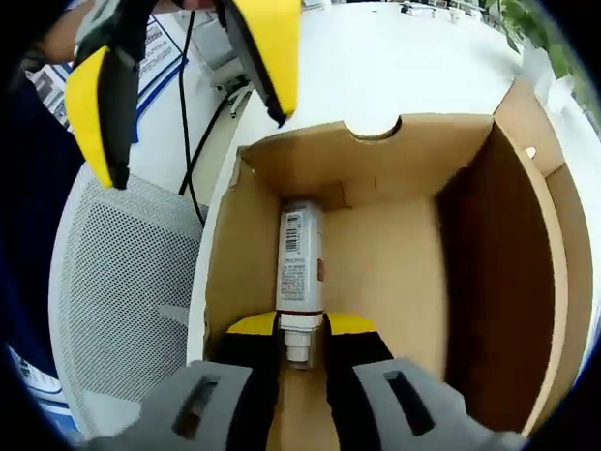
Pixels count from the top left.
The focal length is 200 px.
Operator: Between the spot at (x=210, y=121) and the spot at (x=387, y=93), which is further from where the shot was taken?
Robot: the spot at (x=210, y=121)
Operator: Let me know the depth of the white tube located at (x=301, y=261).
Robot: approximately 131 millimeters
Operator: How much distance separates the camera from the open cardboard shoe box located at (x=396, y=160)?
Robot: approximately 107 millimeters
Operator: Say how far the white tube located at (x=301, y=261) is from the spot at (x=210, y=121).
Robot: approximately 2130 millimeters
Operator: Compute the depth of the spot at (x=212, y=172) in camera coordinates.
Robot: approximately 1452 millimeters
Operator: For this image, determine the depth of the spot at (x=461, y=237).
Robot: approximately 122 millimeters
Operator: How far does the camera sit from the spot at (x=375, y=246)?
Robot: approximately 149 millimeters
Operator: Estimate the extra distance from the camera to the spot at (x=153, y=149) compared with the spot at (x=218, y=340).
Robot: approximately 1069 millimeters
